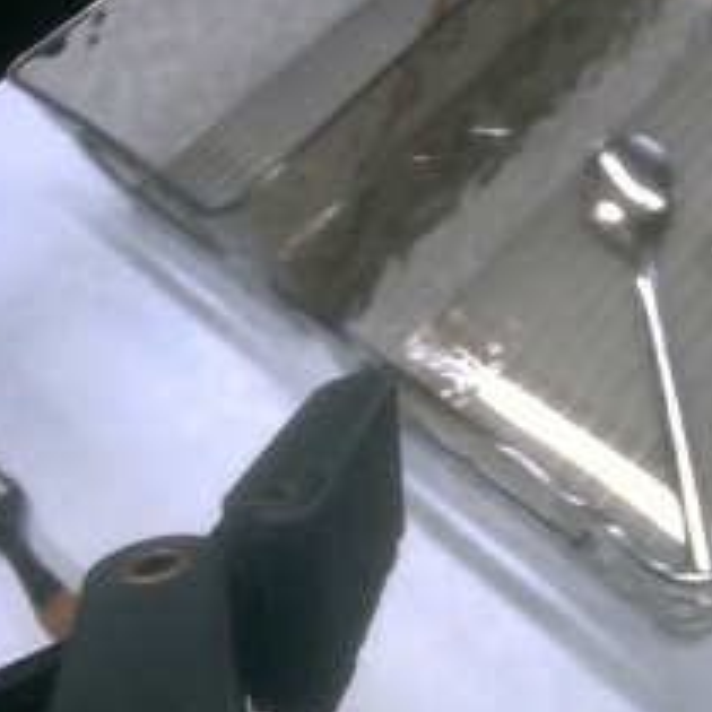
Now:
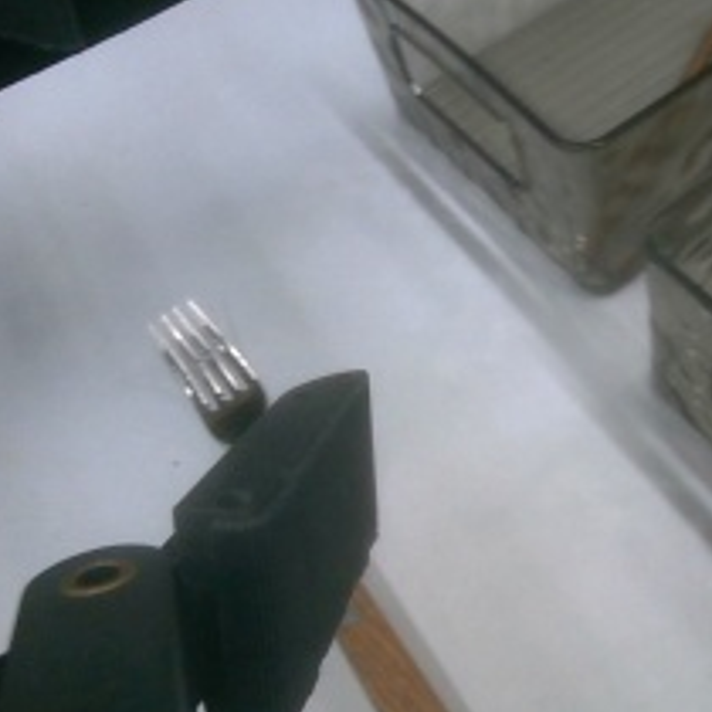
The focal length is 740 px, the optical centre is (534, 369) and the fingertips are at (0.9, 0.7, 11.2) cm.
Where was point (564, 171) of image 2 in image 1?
[235, 233]
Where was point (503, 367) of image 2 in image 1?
[241, 417]
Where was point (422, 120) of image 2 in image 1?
[144, 209]
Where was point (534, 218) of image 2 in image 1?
[246, 279]
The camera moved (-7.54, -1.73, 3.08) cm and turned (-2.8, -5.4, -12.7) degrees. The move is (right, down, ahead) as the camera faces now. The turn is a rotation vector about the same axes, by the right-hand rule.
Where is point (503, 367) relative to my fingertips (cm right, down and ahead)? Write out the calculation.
Same point in image 1: (241, 417)
Lens distortion: small
Without the rotation = (241, 417) rotated by (2.8, 5.4, 12.7) degrees = (319, 324)
Disparity in x = 319 − 503 = -184 px
Pixels from centre = 319 − 534 = -215 px
Depth = (focal length × move right − pixels from centre × move ahead) ÷ disparity = (740 × (-7.54) − (-215) × 3.08) ÷ (-184) = (-5579.6 − (-662.2)) ÷ (-184) = -4917.4 ÷ (-184) = 26.7 cm
Right of the camera = (x − centre x) × depth ÷ focal length = (503 − 534) × 26.7 ÷ 740 = -1.1 cm
Down from the camera = (y − centre y) × depth ÷ focal length = (367 − 369) × 26.7 ÷ 740 = -0.1 cm
From the fingertips = (right, down, depth) − fingertips = (-1.1, -0.1, 26.7) − (0.9, 0.7, 11.2) = (-2.0, -0.8, 15.5) cm
Would the fingertips close on that exact spot? no
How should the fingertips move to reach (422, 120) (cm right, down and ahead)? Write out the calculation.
Same point in image 1: (144, 209)
Lens distortion: small
Without the rotation = (144, 209) rotated by (2.8, 5.4, 12.7) degrees = (270, 106)
Disparity in x = 270 − 422 = -152 px
Pixels from centre = 270 − 534 = -264 px
Depth = (focal length × move right − pixels from centre × move ahead) ÷ disparity = (740 × (-7.54) − (-264) × 3.08) ÷ (-152) = (-5579.6 − (-813.12)) ÷ (-152) = -4766.48 ÷ (-152) = 31.4 cm
Right of the camera = (x − centre x) × depth ÷ focal length = (422 − 534) × 31.4 ÷ 740 = -4.8 cm
Down from the camera = (y − centre y) × depth ÷ focal length = (120 − 369) × 31.4 ÷ 740 = -10.6 cm
From the fingertips = (right, down, depth) − fingertips = (-4.8, -10.6, 31.4) − (0.9, 0.7, 11.2) = (-5.7, -11.3, 20.2) cm
Would the fingertips close on that exact spot? no
